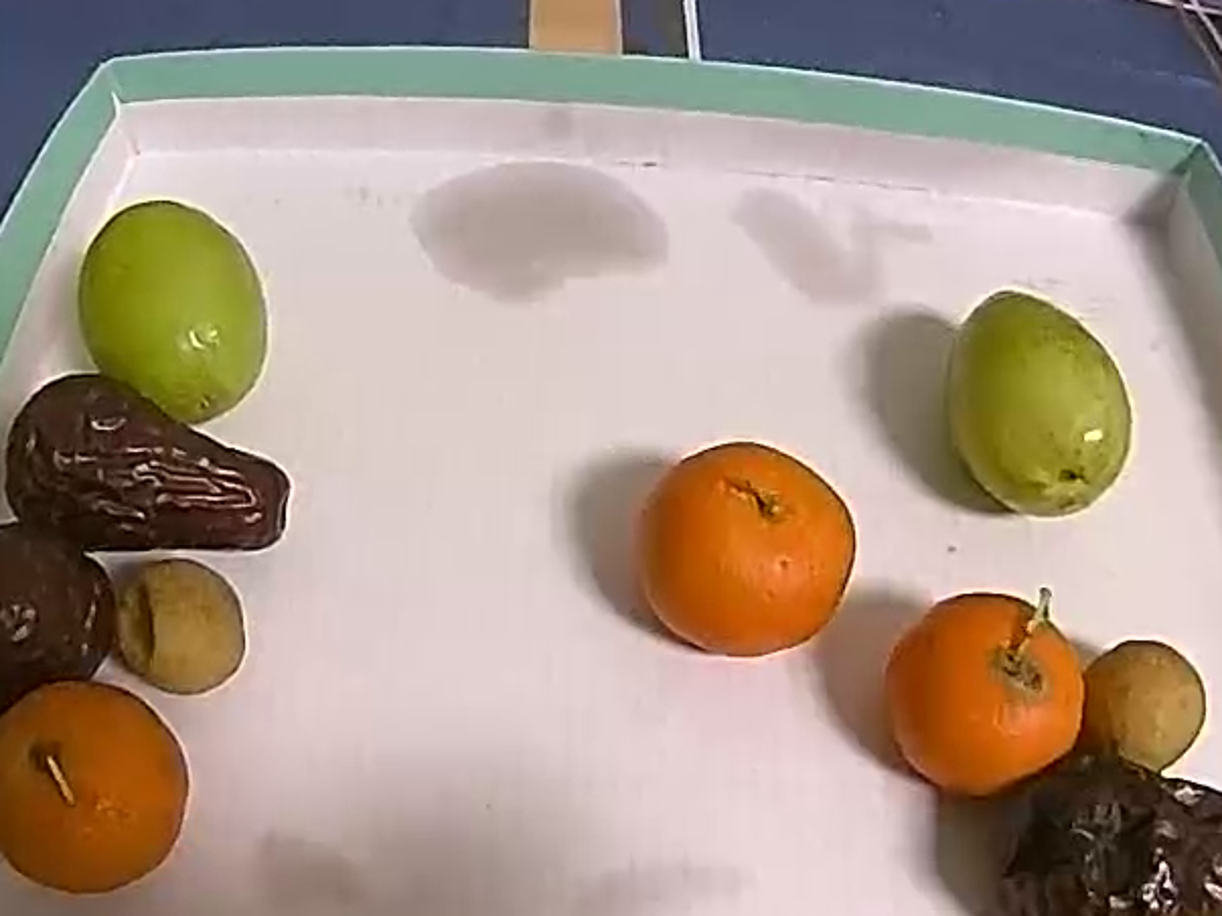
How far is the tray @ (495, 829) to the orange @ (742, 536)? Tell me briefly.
Straight line: 0.067m.

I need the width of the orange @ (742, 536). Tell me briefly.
0.038m or so.

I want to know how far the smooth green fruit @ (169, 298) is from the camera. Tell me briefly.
Estimated at 0.233m.

